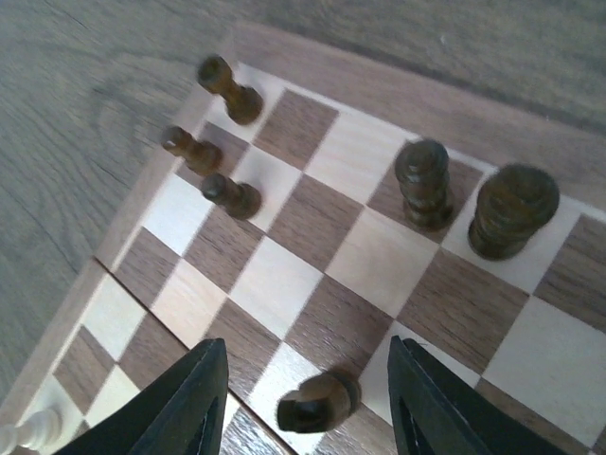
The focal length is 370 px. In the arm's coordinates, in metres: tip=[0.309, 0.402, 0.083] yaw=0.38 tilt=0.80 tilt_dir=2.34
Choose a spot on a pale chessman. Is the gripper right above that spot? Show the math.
Pale chessman: at (33, 431)
Where the gripper would land: (347, 354)
Gap right in the picture ≈ -0.145 m
Gap up in the picture ≈ -0.036 m
Picture right, in the arm's axes = (cos(yaw), sin(yaw)) = (cos(0.38), sin(0.38)) = (0.929, 0.371)
Picture up, in the arm's axes = (-sin(yaw), cos(yaw)) = (-0.371, 0.929)
Move = gap right × picture right + gap up × picture up = -0.145 × (0.929, 0.371) + (-0.036) × (-0.371, 0.929) = (-0.121, -0.087) m
New position = tip + move = (0.309, 0.402) + (-0.121, -0.087) = (0.188, 0.315) m
Length of the move = √((-0.121)² + (-0.087)²) = 0.149 m
Lined up (within 0.02 m)? 0.149 ≥ 0.02, so no
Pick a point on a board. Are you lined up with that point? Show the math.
Board: at (312, 242)
Where the gripper would land: (347, 354)
Gap right in the picture ≈ -0.012 m
Gap up in the picture ≈ 0.042 m
Picture right, in the arm's axes = (cos(yaw), sin(yaw)) = (cos(0.38), sin(0.38)) = (0.929, 0.371)
Picture up, in the arm's axes = (-sin(yaw), cos(yaw)) = (-0.371, 0.929)
Move = gap right × picture right + gap up × picture up = -0.012 × (0.929, 0.371) + 0.042 × (-0.371, 0.929) = (-0.027, 0.035) m
New position = tip + move = (0.309, 0.402) + (-0.027, 0.035) = (0.282, 0.437) m
Length of the move = √((-0.027)² + 0.035²) = 0.044 m
Lined up (within 0.02 m)? 0.044 ≥ 0.02, so no
